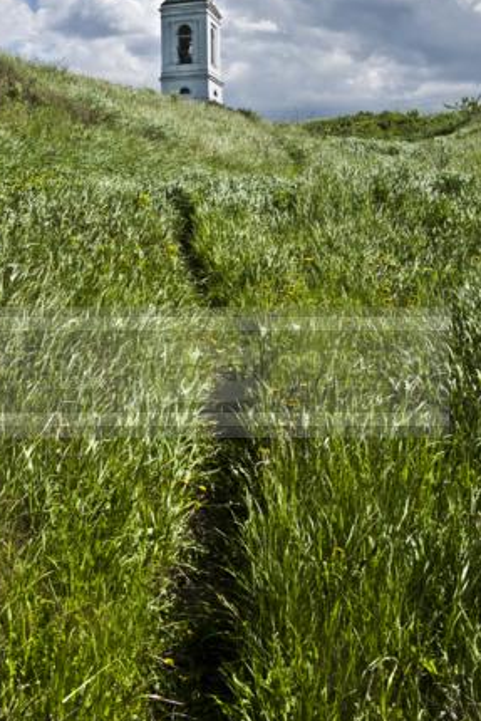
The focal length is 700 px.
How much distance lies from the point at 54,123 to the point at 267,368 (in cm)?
1504

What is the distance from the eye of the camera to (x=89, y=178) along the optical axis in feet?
39.0

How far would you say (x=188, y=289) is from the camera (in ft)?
21.3

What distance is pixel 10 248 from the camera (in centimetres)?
513

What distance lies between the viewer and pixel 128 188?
33.3 feet

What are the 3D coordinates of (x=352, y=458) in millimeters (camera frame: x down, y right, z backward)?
(417, 476, -3003)

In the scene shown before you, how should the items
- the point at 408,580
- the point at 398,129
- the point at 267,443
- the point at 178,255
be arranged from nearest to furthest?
the point at 408,580 < the point at 267,443 < the point at 178,255 < the point at 398,129

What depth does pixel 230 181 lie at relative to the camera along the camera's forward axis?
12249 mm

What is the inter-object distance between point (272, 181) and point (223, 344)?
25.7 ft

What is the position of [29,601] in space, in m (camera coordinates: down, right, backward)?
(0.77, -0.67, -2.19)

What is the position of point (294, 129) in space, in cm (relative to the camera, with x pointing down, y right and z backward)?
(-1226, 283, -3773)

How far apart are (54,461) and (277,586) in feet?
3.52

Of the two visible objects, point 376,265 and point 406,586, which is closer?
point 406,586

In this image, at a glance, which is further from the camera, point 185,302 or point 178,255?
point 178,255

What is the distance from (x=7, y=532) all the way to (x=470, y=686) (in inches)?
62.3

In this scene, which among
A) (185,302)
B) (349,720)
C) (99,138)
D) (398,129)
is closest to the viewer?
(349,720)

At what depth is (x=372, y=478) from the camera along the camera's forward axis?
9.11 feet

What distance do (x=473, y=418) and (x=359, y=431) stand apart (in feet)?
2.15

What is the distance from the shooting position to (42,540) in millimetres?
2387

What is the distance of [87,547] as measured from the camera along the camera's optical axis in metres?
2.41

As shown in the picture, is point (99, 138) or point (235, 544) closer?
point (235, 544)

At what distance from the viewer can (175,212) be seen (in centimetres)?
942

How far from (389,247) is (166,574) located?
548cm
